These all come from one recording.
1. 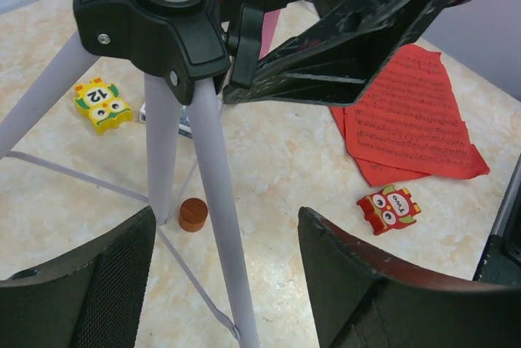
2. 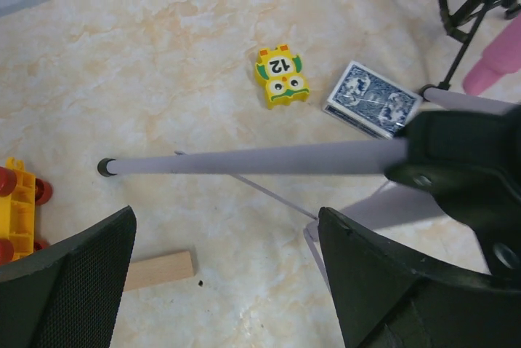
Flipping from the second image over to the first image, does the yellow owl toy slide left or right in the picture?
Left.
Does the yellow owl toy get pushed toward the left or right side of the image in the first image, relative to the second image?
Left.
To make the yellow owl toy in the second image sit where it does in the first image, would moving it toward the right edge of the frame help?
No.
